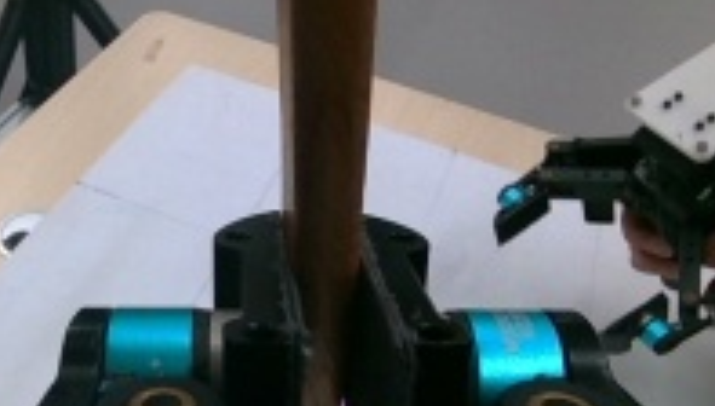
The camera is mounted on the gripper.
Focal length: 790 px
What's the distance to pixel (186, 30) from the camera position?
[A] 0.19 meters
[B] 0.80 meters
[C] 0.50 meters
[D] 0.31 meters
B
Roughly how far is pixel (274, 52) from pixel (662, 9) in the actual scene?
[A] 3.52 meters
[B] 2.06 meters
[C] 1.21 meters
B
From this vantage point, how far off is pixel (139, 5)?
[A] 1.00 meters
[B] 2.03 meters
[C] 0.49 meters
B
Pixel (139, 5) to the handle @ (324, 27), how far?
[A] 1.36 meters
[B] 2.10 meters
B
